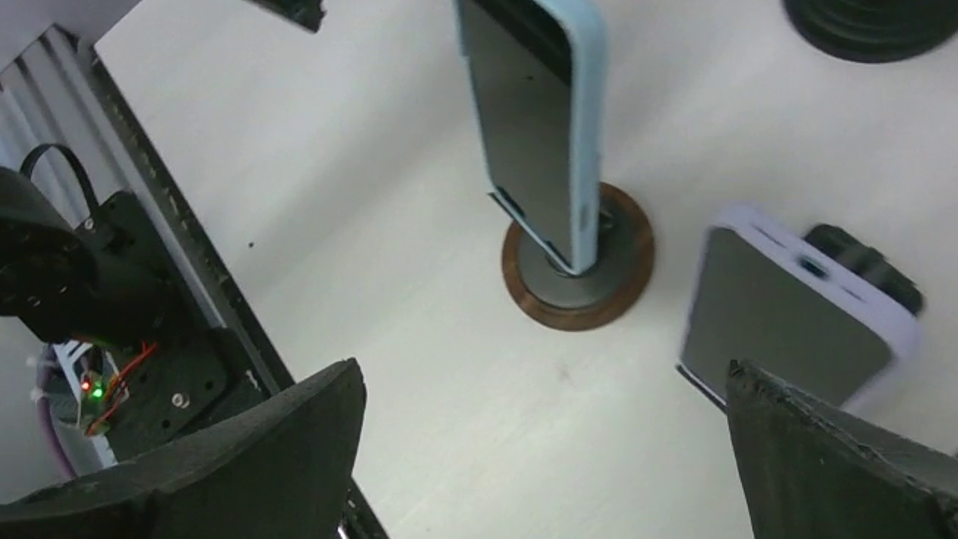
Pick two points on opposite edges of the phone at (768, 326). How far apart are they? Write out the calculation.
Real size ≈ 7.3 cm
Edges: (697, 281), (876, 395)
Size in the image = √((876 - 697)² + (395 - 281)²) = 212 px
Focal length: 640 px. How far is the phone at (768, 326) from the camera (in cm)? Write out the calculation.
Depth = focal length · real size / size in the image = 640 · 7.3 / 212 = 22.0 cm
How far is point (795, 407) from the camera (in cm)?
11.0
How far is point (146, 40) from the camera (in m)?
0.530
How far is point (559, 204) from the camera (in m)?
0.265
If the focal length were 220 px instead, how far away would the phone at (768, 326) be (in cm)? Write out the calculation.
Depth = focal length · real size / size in the image = 220 · 7.3 / 212 = 7.6 cm
